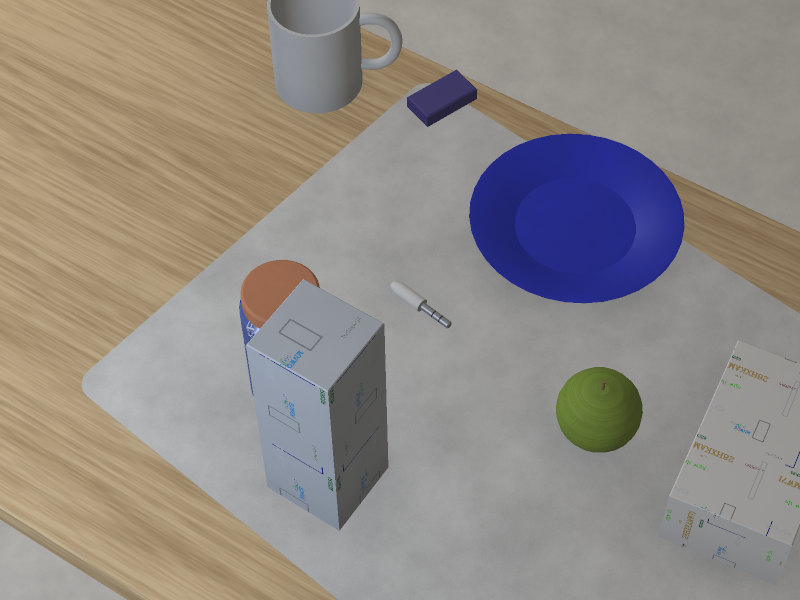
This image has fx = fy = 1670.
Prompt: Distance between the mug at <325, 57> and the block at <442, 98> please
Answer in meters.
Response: Around 0.1 m.

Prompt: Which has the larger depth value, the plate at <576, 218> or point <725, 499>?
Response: I think the plate at <576, 218>.

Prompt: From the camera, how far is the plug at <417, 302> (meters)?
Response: I'd estimate 1.4 m.

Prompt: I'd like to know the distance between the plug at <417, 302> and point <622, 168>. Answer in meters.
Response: 0.2 m

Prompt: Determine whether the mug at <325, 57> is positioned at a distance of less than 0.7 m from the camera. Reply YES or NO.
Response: NO

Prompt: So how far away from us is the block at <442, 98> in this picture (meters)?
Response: Approximately 1.5 m.

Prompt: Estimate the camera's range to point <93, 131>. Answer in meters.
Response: I'd estimate 1.5 m.

